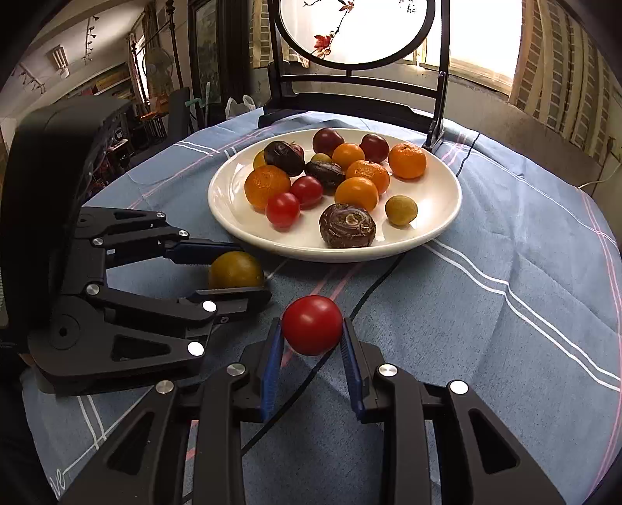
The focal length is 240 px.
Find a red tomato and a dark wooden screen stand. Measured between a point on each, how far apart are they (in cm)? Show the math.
Red tomato: pixel (312, 324), depth: about 10.8 cm
Dark wooden screen stand: pixel (350, 105), depth: about 37.4 cm
Difference in the image plane: about 33.4 cm
Depth difference = 37.4 - 10.8 = 26.6 cm
Straight-line distance = sqrt(difference in the image plane^2 + depth difference^2) = sqrt(33.4^2 + 26.6^2) = 42.7 cm
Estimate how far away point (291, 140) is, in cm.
30.4
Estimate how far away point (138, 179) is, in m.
0.332
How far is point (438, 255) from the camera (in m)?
0.185
